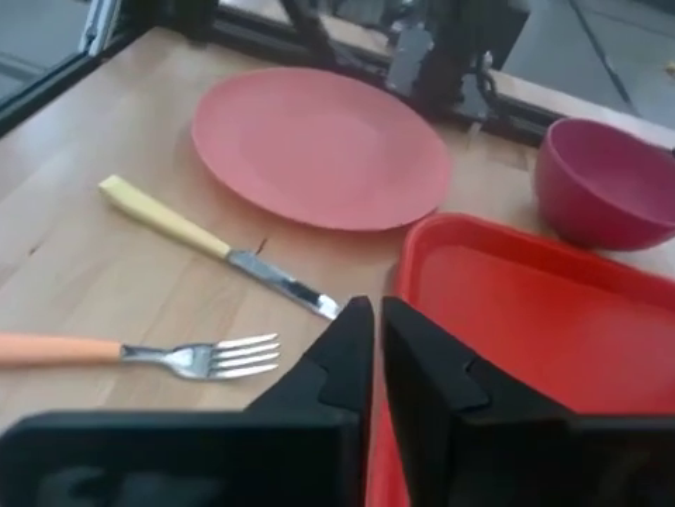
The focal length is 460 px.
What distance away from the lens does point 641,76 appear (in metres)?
3.561

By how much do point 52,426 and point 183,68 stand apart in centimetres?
52.1

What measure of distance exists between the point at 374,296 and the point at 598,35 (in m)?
4.718

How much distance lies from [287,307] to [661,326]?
0.321m

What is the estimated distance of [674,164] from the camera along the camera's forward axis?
0.434m

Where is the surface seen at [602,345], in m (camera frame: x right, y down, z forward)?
(0.209, 0.072, 0.359)

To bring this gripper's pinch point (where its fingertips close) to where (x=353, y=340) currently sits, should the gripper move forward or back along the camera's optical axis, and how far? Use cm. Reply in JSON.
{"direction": "back", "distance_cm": 2.4}

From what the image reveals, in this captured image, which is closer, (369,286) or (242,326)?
(242,326)

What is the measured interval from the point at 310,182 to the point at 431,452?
0.350 metres

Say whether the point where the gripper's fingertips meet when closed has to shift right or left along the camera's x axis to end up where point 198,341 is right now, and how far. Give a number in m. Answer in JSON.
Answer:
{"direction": "left", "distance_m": 0.095}

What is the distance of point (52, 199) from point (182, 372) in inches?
6.80

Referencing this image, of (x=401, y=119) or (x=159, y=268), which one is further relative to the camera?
(x=401, y=119)

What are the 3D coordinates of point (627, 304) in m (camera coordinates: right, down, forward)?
(0.253, 0.045, 0.398)

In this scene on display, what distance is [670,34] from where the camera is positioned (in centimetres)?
435.6

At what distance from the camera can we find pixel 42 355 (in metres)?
0.246

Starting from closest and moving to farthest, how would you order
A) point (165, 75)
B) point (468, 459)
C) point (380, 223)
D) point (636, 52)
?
1. point (468, 459)
2. point (380, 223)
3. point (165, 75)
4. point (636, 52)

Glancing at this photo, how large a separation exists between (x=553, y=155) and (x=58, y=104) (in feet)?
1.440

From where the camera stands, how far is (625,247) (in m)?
0.401

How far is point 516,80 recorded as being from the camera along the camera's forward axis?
26.42 inches

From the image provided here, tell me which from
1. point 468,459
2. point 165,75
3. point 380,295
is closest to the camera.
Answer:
point 468,459

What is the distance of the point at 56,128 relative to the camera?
0.379 m

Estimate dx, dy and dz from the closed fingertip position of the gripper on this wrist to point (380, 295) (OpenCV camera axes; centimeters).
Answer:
(2.2, 1.3, 23.4)

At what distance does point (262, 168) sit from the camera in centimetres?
40.6

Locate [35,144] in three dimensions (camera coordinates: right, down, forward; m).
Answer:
(-0.242, -0.088, 0.362)

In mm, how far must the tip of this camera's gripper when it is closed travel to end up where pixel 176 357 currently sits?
195

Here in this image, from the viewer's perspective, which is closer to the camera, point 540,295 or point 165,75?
point 540,295

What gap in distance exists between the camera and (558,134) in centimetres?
44.0
